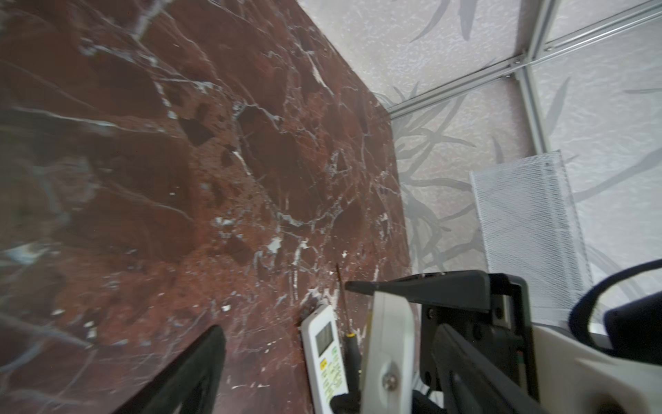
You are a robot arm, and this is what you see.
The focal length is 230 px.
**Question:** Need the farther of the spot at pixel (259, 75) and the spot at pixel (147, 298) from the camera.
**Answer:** Of the pair the spot at pixel (259, 75) and the spot at pixel (147, 298), the one farther out is the spot at pixel (259, 75).

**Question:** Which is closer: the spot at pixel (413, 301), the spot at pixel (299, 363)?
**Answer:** Comparing the spot at pixel (413, 301) and the spot at pixel (299, 363), the smaller distance from the camera belongs to the spot at pixel (413, 301).

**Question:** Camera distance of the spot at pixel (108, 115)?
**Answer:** From the look of it, the spot at pixel (108, 115) is 15.6 cm from the camera.

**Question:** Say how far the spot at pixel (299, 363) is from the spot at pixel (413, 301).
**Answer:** A straight line from the spot at pixel (299, 363) to the spot at pixel (413, 301) would be 19.9 cm long.

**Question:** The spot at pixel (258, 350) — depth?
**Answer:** Along the camera's viewing axis, the spot at pixel (258, 350) is 22.4 cm out.

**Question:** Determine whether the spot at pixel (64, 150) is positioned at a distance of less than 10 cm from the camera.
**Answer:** Nope

